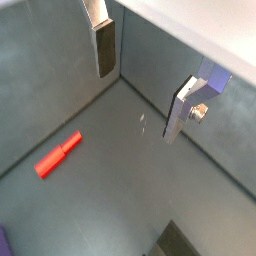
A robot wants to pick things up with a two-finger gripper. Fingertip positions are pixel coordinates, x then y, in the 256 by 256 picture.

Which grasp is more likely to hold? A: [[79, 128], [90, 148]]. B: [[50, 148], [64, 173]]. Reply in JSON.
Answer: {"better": "B", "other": "slips"}

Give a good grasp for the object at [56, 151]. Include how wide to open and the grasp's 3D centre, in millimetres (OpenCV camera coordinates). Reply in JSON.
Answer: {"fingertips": [[57, 144], [68, 166]], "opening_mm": 51, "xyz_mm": [-131, 41, 331]}

